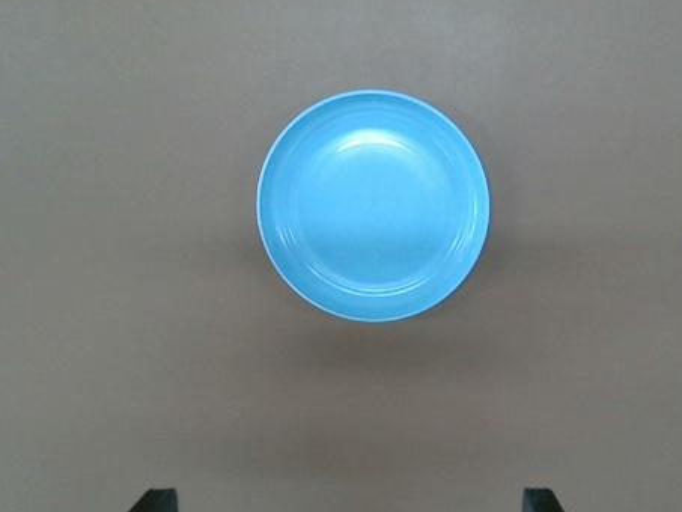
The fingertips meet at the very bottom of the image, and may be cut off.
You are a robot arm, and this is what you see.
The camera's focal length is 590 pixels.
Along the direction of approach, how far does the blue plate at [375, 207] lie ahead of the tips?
0.357 m.
